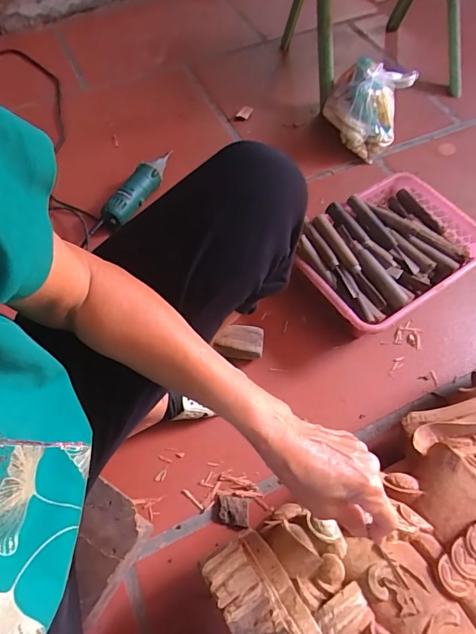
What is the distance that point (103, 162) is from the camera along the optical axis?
101.6 cm

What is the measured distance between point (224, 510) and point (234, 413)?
0.31m

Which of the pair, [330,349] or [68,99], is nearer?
[330,349]

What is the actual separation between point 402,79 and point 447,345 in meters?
0.59

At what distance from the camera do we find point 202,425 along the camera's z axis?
644 millimetres

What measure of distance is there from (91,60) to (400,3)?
888 mm

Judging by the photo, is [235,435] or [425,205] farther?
[425,205]

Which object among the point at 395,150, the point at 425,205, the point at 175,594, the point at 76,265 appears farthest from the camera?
the point at 395,150

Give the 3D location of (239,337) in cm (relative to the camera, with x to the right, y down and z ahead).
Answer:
(0.2, 3.4, 68.1)

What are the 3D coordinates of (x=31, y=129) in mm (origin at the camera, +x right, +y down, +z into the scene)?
(-127, -116, 257)

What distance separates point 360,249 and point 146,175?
0.44 m

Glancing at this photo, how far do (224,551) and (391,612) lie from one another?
6.06 inches

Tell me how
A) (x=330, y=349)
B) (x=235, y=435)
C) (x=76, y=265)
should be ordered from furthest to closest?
(x=330, y=349) > (x=235, y=435) > (x=76, y=265)

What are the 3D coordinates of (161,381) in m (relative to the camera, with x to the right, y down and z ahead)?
(-0.067, 0.056, 0.361)

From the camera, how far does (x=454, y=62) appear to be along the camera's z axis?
1033mm

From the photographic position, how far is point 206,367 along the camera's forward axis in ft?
1.15

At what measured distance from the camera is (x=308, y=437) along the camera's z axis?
34.4cm

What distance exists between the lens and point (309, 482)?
0.33 meters

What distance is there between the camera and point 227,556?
1.237ft

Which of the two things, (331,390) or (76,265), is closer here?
(76,265)

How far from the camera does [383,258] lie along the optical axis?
28.01 inches

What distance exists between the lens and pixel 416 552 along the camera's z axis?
0.40 meters

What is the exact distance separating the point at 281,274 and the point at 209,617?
44.5 centimetres
